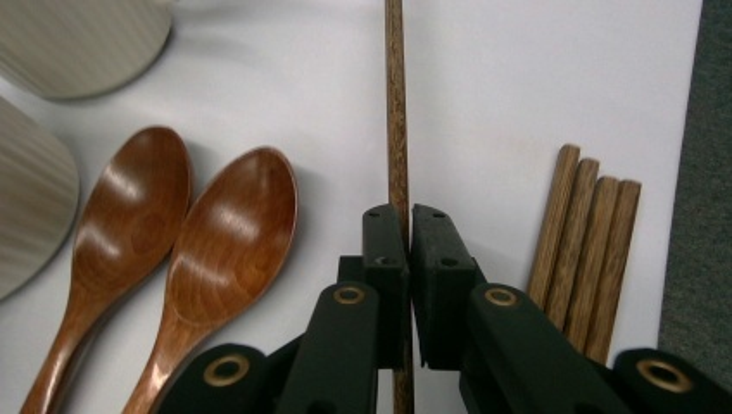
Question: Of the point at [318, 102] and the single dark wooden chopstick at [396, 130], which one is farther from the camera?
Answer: the point at [318, 102]

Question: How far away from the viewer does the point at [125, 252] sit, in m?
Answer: ~0.142 m

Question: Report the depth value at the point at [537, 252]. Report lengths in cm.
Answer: ~13.5 cm

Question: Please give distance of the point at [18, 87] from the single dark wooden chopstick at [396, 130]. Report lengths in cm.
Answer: ~20.3 cm

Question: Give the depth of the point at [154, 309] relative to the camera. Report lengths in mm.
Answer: ~138 mm

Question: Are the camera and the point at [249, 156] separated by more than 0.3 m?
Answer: no

